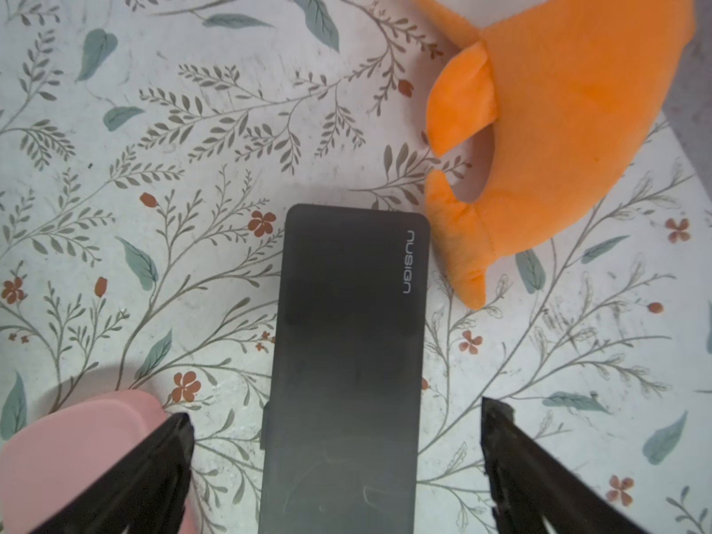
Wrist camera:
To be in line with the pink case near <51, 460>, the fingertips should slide 5.8 inches left.
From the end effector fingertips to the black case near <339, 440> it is 1.9 inches.
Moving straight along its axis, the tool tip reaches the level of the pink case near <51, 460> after 1.2 inches.
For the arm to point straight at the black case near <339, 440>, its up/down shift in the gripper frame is 1.6 inches down.
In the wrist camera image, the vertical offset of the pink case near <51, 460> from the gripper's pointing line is 2.5 inches down.
